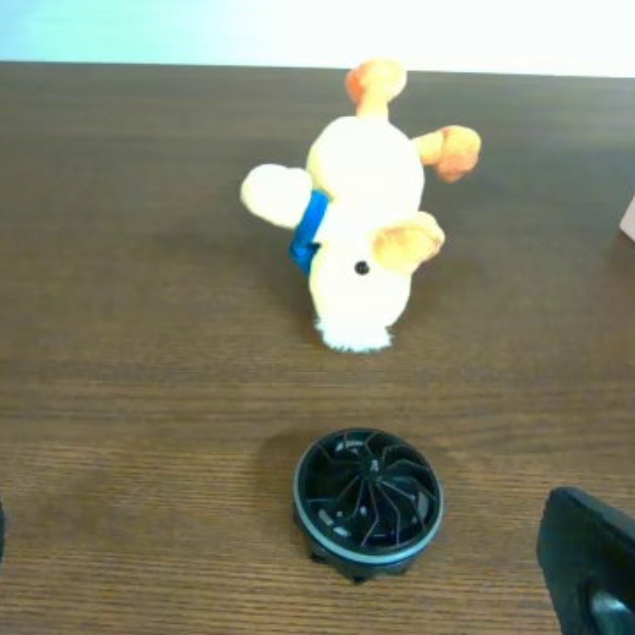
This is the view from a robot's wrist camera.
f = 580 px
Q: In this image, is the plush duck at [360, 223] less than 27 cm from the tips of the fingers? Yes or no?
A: Yes
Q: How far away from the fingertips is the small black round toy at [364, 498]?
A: Looks like 109 mm.
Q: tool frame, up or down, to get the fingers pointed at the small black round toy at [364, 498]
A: Shift down.
